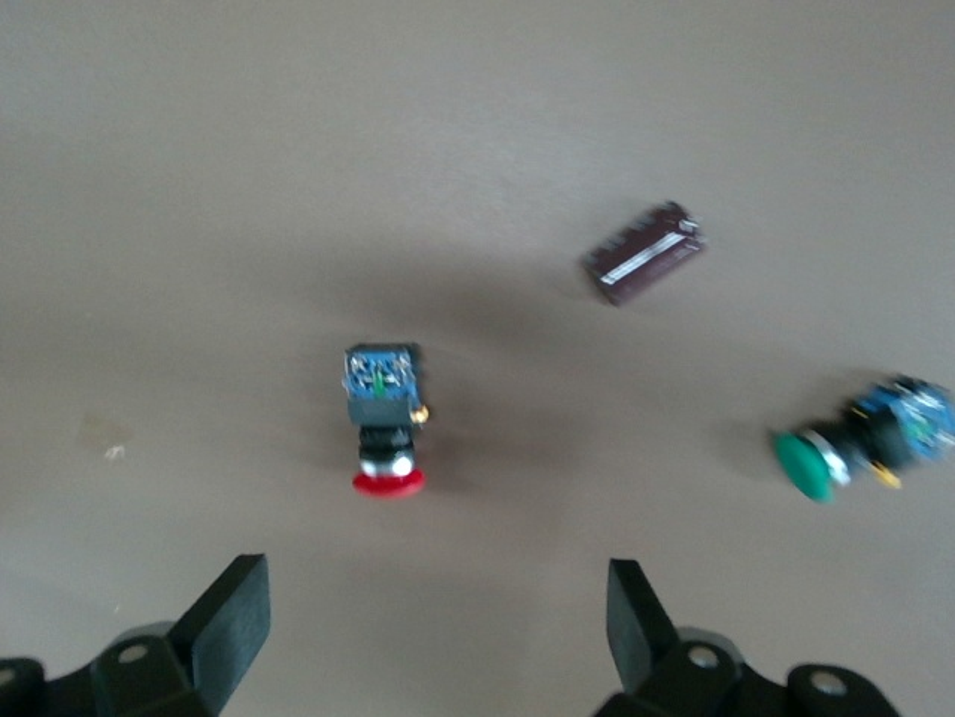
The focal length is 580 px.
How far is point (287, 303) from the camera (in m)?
0.311
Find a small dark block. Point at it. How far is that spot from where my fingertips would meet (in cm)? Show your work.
Where the fingertips would meet: at (443, 571), depth: about 16.4 cm
Small dark block: at (664, 238), depth: about 27.4 cm
Ahead = object depth - fingertip depth = 27.4 - 16.4 = 11.0 cm
Right of the fingertips: about 9.8 cm
Down from the fingertips: about -11.8 cm
Total distance = sqrt(ahead^2 + right^2 + down^2) = sqrt(11.0^2 + 9.8^2 + (-11.8)^2) = 18.9 cm
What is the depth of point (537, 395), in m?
0.316
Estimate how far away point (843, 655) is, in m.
0.344
